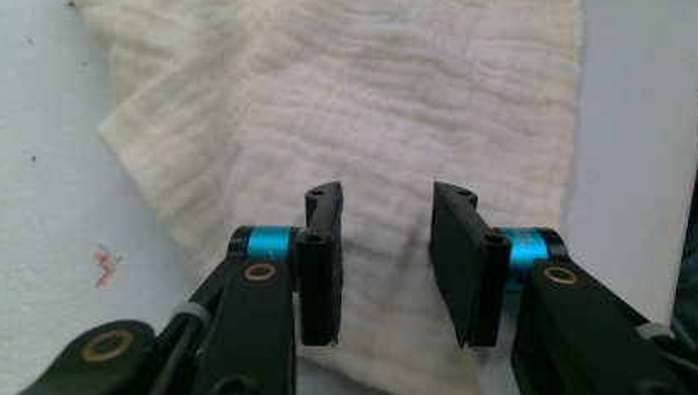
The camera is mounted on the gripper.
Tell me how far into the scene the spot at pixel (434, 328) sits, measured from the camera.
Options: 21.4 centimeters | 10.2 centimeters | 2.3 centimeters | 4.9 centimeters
10.2 centimeters
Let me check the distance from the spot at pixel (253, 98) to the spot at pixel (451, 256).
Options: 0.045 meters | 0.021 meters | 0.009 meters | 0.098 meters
0.098 meters
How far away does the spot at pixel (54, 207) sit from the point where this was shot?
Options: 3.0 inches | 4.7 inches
4.7 inches
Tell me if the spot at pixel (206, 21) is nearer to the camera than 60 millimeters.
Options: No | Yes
No
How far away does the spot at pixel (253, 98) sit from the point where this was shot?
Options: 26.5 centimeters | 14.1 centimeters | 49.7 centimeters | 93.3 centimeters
14.1 centimeters
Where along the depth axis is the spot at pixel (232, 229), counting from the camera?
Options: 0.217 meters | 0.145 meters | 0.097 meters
0.097 meters
